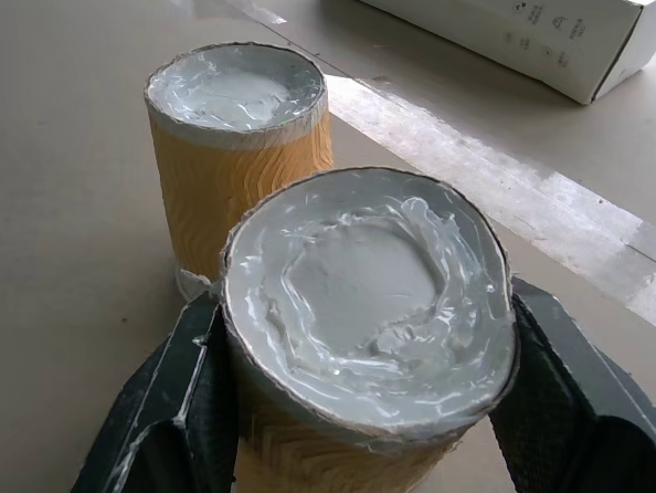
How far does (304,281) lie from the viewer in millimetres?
79

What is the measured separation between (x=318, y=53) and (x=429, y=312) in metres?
0.285

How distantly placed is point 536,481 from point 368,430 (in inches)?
1.31

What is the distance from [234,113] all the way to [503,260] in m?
0.083

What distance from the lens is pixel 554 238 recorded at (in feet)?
0.676

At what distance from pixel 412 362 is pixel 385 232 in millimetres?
26

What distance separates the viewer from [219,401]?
72 mm

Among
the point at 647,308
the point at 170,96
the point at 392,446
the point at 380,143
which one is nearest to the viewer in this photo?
the point at 392,446

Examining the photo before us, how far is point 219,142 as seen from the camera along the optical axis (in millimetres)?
116

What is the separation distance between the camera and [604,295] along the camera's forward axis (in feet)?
0.606

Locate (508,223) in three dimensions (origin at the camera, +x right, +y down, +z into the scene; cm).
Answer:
(8.7, -1.1, 21.1)

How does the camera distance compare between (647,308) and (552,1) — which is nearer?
(647,308)

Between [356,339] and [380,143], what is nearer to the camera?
[356,339]

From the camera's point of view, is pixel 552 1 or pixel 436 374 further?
pixel 552 1

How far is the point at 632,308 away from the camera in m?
0.180

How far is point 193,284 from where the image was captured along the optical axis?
151 mm

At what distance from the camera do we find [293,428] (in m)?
0.069

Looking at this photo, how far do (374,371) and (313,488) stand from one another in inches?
1.14

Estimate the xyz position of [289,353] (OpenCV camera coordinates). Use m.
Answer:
(-0.006, 0.017, 0.069)

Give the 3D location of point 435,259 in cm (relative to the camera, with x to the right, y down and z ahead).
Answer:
(2.0, 0.2, 8.1)

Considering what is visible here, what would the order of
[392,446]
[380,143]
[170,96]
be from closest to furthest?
[392,446] < [170,96] < [380,143]

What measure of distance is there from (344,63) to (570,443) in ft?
0.958

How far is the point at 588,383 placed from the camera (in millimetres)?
63
